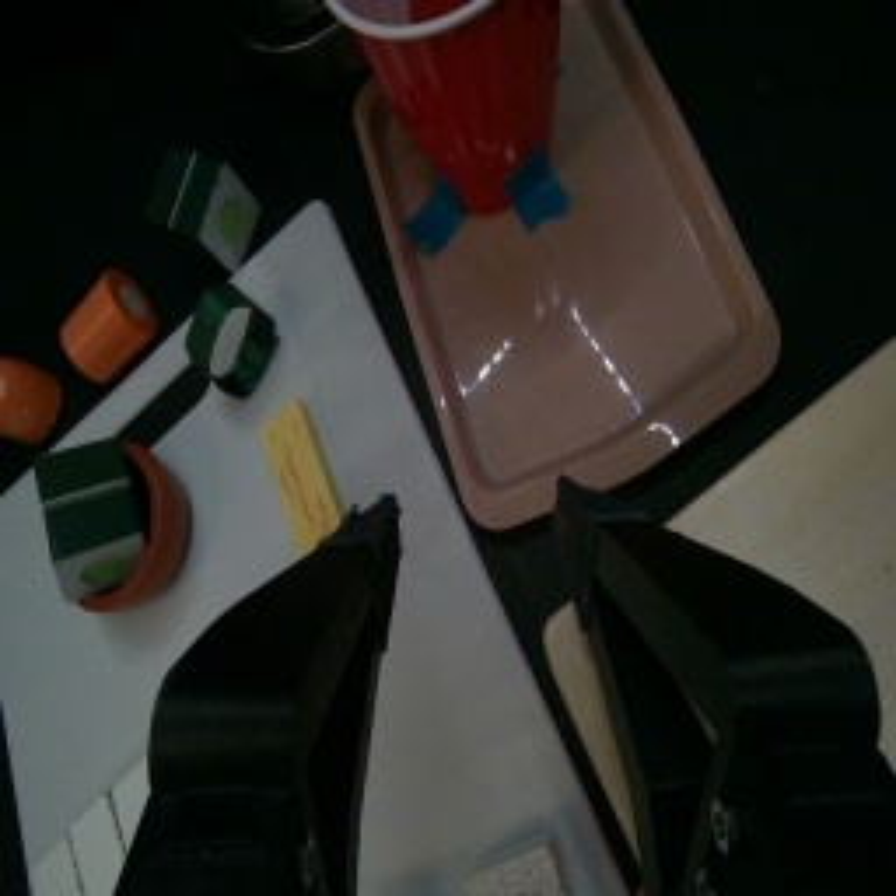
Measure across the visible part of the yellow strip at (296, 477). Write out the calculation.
Physical size ≈ 2.8 cm
Edges: (278, 484), (328, 467)
Size in pixels = √((328 - 278)² + (484 - 467)²) = 53 px
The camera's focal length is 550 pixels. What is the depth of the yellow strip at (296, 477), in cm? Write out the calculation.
Depth = focal length × physical size / size in pixels = 550 × 2.8 / 53 = 29.1 cm
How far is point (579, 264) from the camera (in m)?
0.269
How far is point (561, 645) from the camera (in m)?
0.139
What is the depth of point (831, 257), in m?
0.235
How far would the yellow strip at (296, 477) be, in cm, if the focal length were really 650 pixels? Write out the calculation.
Depth = focal length × physical size / size in pixels = 650 × 2.8 / 53 = 34.3 cm
